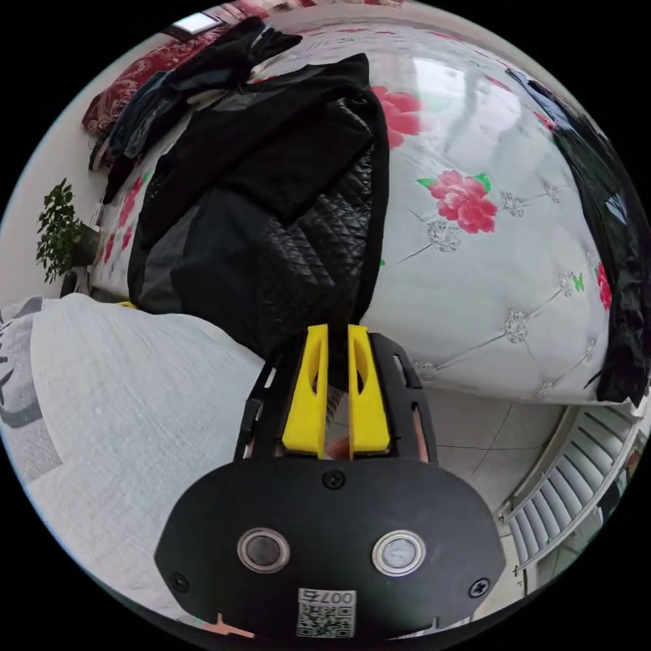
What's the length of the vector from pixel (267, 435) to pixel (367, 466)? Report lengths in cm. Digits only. 3.6
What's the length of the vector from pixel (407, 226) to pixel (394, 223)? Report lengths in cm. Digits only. 1.4
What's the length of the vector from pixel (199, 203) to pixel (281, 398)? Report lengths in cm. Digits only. 33.2
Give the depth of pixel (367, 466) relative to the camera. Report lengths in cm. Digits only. 4.6
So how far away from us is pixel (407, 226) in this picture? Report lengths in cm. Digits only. 16.5
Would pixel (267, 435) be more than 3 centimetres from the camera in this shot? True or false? true
